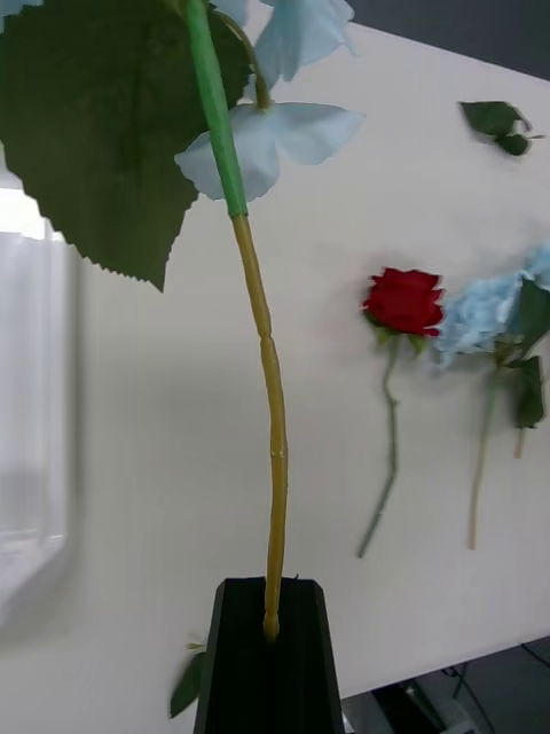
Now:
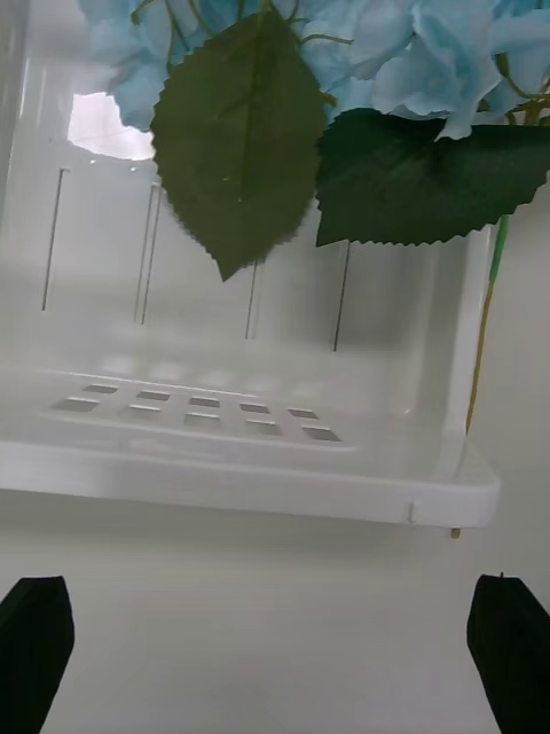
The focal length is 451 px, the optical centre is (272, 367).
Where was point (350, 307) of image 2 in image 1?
out of view
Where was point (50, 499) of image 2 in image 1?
out of view
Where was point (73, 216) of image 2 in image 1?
out of view
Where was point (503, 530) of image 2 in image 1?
[147, 591]
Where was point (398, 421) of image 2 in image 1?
[25, 537]
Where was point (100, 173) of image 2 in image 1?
out of view
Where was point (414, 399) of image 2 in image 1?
[43, 516]
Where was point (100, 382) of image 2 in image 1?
out of view
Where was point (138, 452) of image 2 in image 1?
out of view
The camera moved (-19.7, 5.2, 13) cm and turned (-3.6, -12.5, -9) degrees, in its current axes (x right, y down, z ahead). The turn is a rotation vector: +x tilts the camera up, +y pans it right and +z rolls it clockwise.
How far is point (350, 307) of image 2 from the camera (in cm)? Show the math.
In image 1: out of view, so can't triangulate
Estimated depth ≈ 25.7 cm
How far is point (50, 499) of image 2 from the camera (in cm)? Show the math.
In image 1: out of view, so can't triangulate
Estimated depth ≈ 24.8 cm
